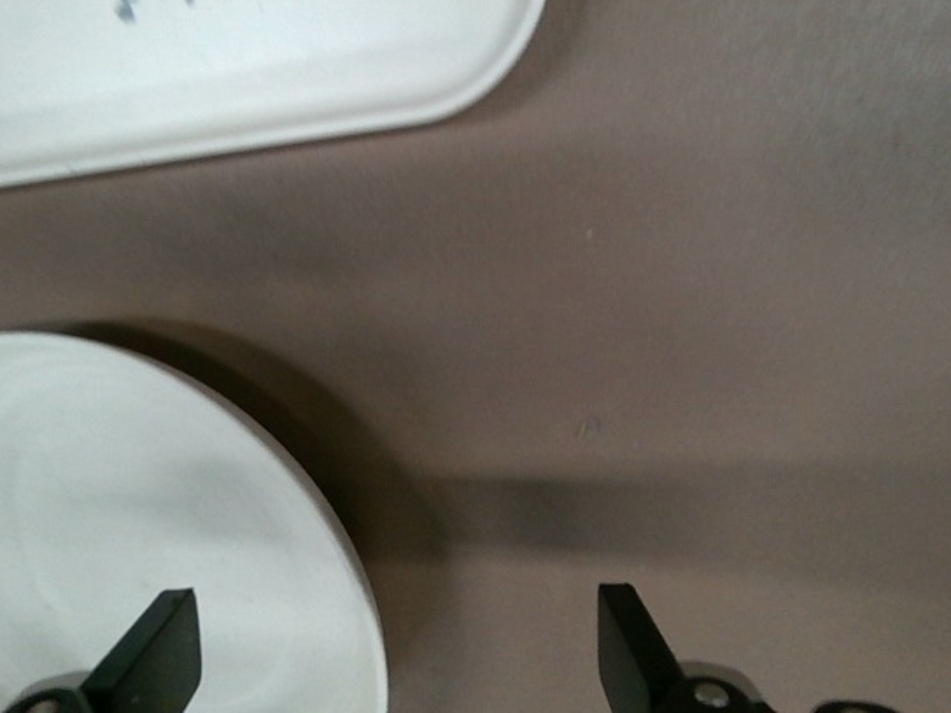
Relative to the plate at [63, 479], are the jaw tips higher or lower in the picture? In the picture, the jaw tips appear lower than the plate at [63, 479].
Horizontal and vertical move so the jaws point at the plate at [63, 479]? 12.0 centimetres to the left and 0.8 centimetres up in the end effector's frame.
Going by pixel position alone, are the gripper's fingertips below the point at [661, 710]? No.
